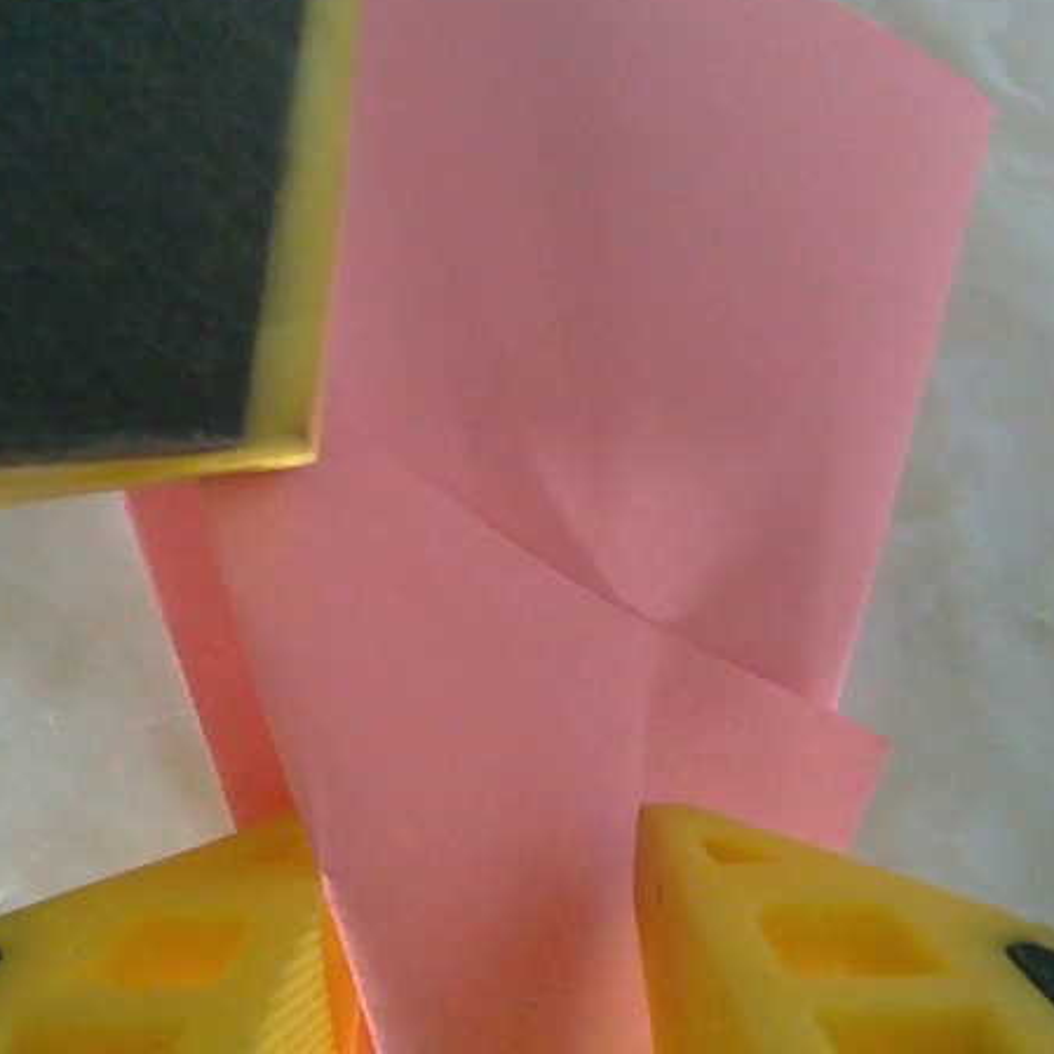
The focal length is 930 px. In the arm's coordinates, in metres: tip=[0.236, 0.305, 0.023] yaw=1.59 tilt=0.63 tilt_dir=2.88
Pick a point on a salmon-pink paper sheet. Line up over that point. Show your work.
Salmon-pink paper sheet: at (555, 595)
Spot straight below the gripper: (488, 830)
Gap right in the picture ~ 0.010 m
Gap up in the picture ~ 0.027 m
Picture right, in the arm's axes = (cos(yaw), sin(yaw)) = (cos(1.59), sin(1.59)) = (-0.019, 1.000)
Picture up, in the arm's axes = (-sin(yaw), cos(yaw)) = (-1.000, -0.019)
Move = gap right * picture right + gap up * picture up = 0.010 * (-0.019, 1.000) + 0.027 * (-1.000, -0.019) = (-0.027, 0.009) m
Goal = tip + move = (0.236, 0.305) + (-0.027, 0.009) = (0.209, 0.314) m
Length of the move = sqrt((-0.027)**2 + 0.009**2) = 0.028 m
Lined up already (within 0.02 m)? 0.028 >= 0.02, so no
